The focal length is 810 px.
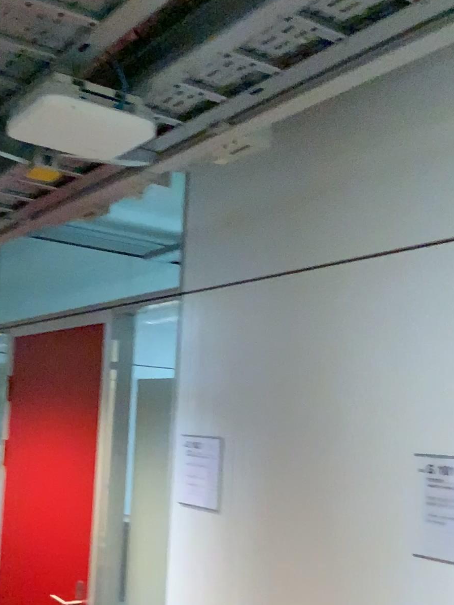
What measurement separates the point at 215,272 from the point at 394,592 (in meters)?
1.08

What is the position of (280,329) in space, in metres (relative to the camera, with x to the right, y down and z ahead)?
(0.14, 0.07, 2.13)

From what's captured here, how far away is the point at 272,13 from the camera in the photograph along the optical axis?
118 cm

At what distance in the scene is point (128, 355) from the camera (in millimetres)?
2929

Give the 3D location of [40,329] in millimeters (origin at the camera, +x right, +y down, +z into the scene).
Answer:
(-788, 113, 3391)

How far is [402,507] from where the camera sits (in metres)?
1.72

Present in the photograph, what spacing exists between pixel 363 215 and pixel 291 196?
0.93 feet

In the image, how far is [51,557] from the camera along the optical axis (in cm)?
310

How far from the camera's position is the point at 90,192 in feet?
6.87

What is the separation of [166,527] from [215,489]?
40cm

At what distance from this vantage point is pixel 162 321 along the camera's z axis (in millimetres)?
2863

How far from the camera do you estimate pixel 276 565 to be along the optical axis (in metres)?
2.02

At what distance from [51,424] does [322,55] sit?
90.8 inches

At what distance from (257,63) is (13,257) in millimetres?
2912

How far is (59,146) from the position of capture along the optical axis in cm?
158

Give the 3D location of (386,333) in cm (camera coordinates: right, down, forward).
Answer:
(36, 7, 183)

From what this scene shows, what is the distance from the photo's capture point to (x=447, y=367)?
167 cm
